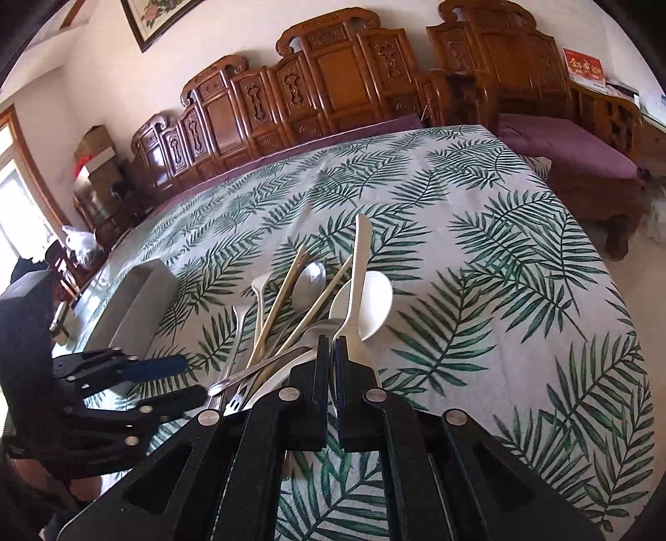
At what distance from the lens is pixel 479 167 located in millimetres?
309

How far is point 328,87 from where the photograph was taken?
37.43 inches

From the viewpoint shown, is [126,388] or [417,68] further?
[417,68]

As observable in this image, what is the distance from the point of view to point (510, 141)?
0.508 m

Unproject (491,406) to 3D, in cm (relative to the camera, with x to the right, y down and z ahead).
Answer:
(10.0, 7.9, 12.4)

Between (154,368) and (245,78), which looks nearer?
(154,368)

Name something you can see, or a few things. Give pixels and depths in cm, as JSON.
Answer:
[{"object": "long white plastic spoon", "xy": [357, 287], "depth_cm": 15.6}]

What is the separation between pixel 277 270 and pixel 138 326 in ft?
0.679

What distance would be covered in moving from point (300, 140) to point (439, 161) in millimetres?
998

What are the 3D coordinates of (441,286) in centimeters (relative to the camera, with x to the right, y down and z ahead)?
(9.1, 0.5, 20.0)

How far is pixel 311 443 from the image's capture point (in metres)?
0.066

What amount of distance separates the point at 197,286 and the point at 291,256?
0.501 feet

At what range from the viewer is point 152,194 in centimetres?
159.5

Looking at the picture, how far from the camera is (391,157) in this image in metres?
0.410

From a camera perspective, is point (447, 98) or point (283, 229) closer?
point (283, 229)

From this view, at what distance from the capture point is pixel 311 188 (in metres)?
0.409

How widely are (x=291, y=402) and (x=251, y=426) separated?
1.7 centimetres

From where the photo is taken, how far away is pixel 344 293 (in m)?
0.210
